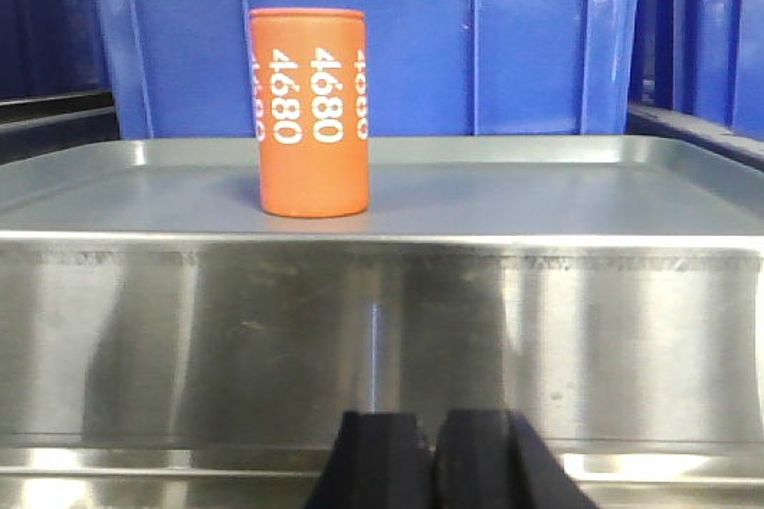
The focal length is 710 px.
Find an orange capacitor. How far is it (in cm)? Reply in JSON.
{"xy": [311, 108], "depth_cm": 27.6}
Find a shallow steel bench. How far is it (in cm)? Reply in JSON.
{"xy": [540, 334], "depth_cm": 19.2}
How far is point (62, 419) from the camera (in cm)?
20.5
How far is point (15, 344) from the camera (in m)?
0.20
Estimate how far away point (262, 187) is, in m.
0.30
